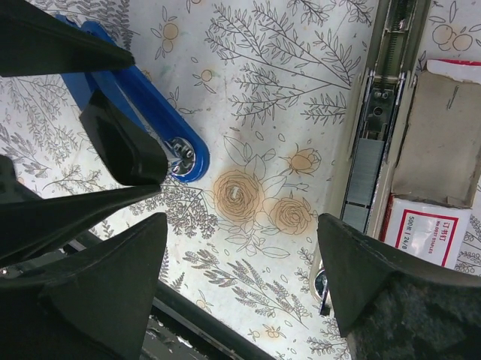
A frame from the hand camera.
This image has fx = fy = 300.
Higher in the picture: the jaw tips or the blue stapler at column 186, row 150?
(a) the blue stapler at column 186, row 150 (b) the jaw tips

a

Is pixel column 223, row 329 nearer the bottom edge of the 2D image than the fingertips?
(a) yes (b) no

a

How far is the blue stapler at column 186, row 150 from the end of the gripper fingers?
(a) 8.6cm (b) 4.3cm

a

